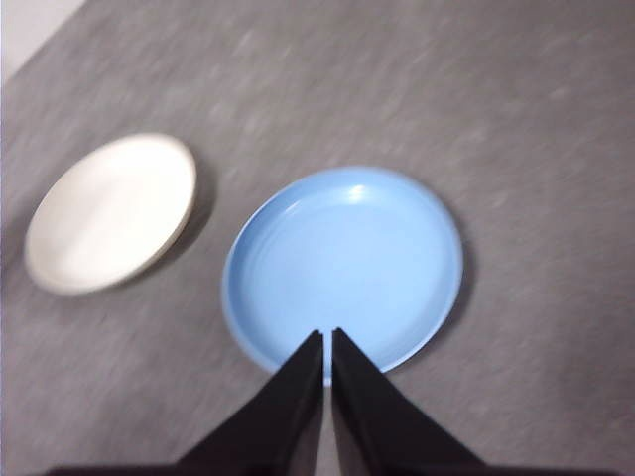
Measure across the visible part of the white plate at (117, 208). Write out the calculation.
True span: about 20.0 cm
Edge pixels: (27, 270), (192, 160)
Apparent span = sqrt((192 - 27)^2 + (270 - 160)^2) = 198 px
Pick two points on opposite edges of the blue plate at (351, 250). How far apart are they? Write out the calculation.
True span: about 19.9 cm
Edge pixels: (223, 299), (461, 247)
Apparent span = sqrt((461 - 223)^2 + (299 - 247)^2) = 244 px
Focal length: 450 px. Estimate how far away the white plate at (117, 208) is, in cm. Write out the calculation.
Distance from the camera = focal length * true span / apparent span = 450 * 20.0 / 198 = 45.5 cm
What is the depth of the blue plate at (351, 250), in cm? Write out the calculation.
Distance from the camera = focal length * true span / apparent span = 450 * 19.9 / 244 = 36.7 cm
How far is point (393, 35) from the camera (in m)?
0.54
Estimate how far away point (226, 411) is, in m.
0.35
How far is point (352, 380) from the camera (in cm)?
9.1
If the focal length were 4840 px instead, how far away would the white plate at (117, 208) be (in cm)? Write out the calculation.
Distance from the camera = focal length * true span / apparent span = 4840 * 20.0 / 198 = 488.9 cm
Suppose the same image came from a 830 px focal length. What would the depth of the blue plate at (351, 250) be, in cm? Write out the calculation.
Distance from the camera = focal length * true span / apparent span = 830 * 19.9 / 244 = 67.7 cm
